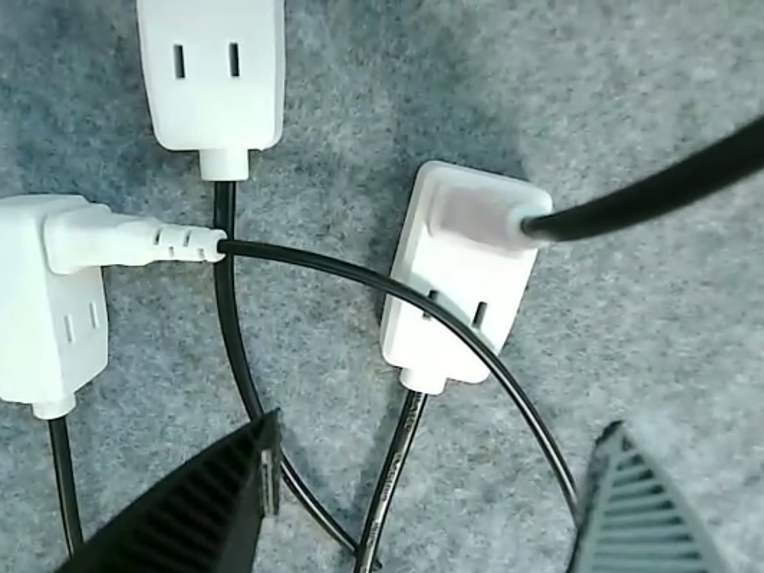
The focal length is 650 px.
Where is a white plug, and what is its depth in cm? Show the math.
Pixel: (128, 237)
Edge pixels: (44, 242), (207, 228)
Apparent span = √((207 - 44)² + (242 - 228)²) = 164 px
Real span ≈ 4.5 cm
Depth = focal length × real span / apparent span = 650 × 4.5 / 164 = 17.8 cm
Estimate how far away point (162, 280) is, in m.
0.211
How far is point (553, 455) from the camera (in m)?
0.191
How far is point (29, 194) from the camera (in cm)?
21.1
